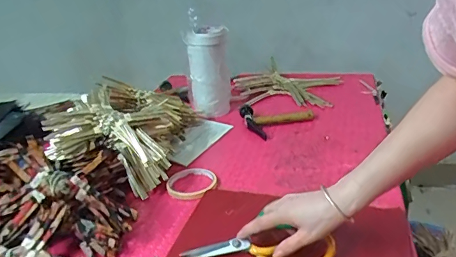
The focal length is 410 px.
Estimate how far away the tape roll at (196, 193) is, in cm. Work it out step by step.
Edge pixels: (165, 187), (217, 179)
Actual size ≈ 9.3 cm
Apparent size = √((217 - 165)² + (187 - 179)²) = 53 px
Distance = focal length × actual size / apparent size = 410 × 9.3 / 53 = 71.9 cm
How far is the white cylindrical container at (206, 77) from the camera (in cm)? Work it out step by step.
Edge pixels: (205, 27), (210, 117)
Actual size ≈ 20.6 cm
Apparent size = √((210 - 205)² + (117 - 27)²) = 90 px
Distance = focal length × actual size / apparent size = 410 × 20.6 / 90 = 93.8 cm
